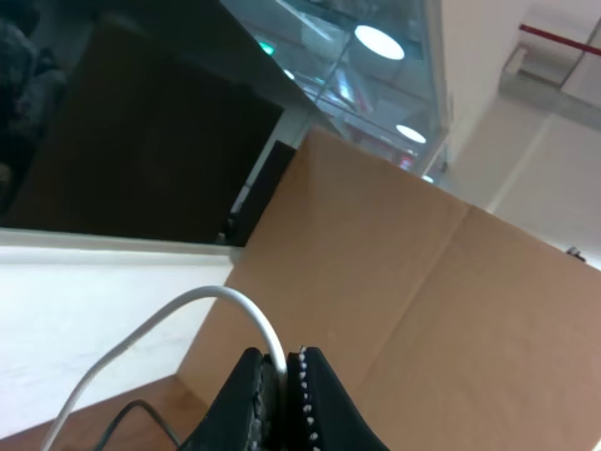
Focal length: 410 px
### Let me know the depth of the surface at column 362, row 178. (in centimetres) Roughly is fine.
95

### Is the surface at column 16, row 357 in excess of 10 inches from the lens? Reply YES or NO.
YES

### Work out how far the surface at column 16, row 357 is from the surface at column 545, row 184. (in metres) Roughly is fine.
3.28

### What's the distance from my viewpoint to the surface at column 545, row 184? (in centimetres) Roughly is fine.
298

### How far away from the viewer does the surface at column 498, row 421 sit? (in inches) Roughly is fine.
32

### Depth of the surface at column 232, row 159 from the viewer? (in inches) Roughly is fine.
35

